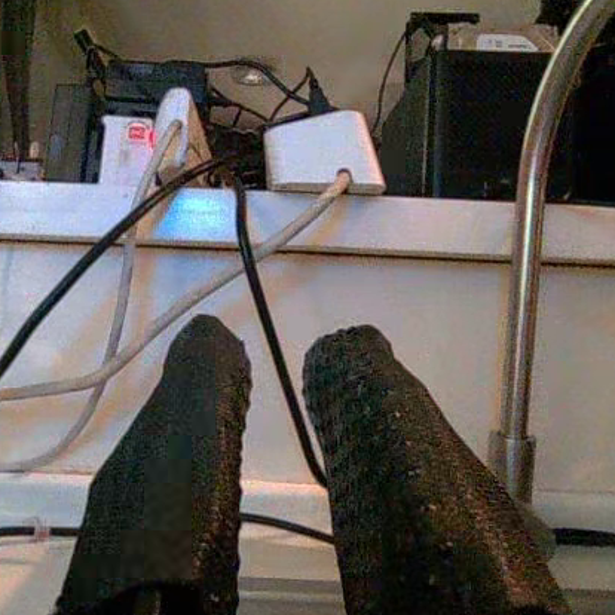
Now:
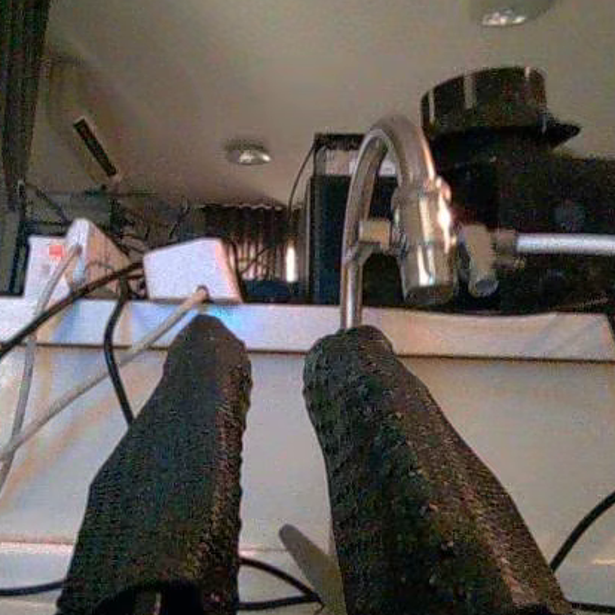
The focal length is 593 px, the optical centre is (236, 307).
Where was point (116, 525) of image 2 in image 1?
on the gripper
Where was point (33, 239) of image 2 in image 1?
[107, 120]
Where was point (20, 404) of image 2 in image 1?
[117, 315]
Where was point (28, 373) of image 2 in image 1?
[127, 277]
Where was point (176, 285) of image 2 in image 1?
[308, 170]
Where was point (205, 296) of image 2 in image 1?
[347, 184]
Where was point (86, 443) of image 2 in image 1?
hidden
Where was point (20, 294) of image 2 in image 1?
[93, 187]
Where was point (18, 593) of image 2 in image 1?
hidden
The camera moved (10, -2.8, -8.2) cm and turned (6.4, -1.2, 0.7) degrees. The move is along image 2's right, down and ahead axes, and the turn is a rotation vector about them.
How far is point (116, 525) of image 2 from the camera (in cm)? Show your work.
Same point in image 1: it moves with the camera, so can't triangulate
Depth by eye ~ 6.2 cm
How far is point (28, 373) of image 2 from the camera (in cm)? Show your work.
Same point in image 1: (127, 277)
Lens distortion: small
Corrected for the turn = (127, 277) rotated by (-6.4, 1.2, -0.7) degrees = (140, 345)
Shift in x = 140 - 28 = 112 px
Pixels from centre = 140 - 236 = -96 px
Depth = (focal length * move right - pixels from centre * move ahead) / shift = (593 * 10 - (-96) * (-8.2)) / 112 = (5930 - 787.2) / 112 = 5142.8 / 112 = 45.9 cm
